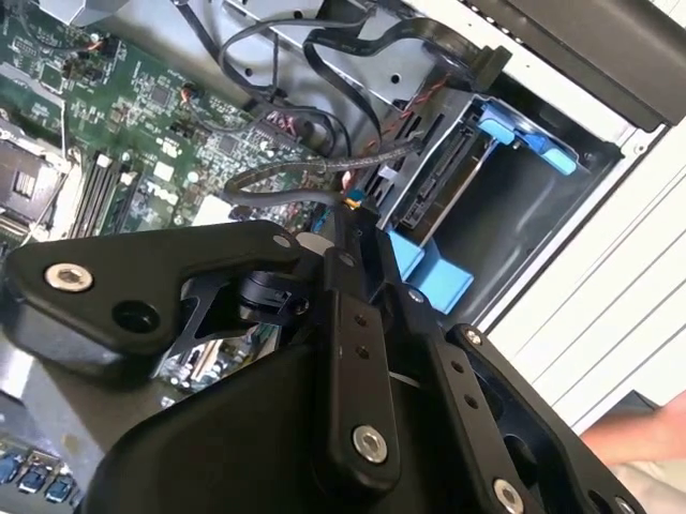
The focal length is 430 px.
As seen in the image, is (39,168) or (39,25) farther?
(39,168)

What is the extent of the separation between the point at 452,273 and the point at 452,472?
15.5 centimetres

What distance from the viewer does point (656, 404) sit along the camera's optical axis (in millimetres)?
561

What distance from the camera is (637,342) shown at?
1.353 feet

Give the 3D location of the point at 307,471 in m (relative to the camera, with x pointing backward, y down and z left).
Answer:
(-0.064, 0.033, 0.005)

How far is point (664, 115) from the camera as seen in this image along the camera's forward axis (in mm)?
168

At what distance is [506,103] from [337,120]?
6.52 inches

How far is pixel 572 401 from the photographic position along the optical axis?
44.7 cm

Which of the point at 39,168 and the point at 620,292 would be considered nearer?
the point at 39,168

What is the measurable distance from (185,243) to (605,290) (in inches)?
15.98

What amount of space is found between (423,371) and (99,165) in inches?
12.73

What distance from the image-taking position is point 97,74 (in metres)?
0.312

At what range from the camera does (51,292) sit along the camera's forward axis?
0.066m

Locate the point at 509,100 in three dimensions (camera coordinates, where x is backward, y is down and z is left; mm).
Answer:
(-185, -68, -74)

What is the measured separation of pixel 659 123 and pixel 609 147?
0.062ft

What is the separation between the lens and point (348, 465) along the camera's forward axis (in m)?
0.061

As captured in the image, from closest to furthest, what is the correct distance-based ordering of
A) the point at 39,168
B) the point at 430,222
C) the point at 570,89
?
1. the point at 570,89
2. the point at 430,222
3. the point at 39,168

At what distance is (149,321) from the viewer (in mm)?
73

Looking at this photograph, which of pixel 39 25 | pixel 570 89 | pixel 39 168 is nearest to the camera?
pixel 570 89

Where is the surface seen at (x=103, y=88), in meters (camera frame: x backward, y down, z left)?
(-0.318, -0.126, 0.180)

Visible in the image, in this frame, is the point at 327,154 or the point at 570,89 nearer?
the point at 570,89

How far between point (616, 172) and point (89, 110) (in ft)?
1.159

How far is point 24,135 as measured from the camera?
32.5 centimetres
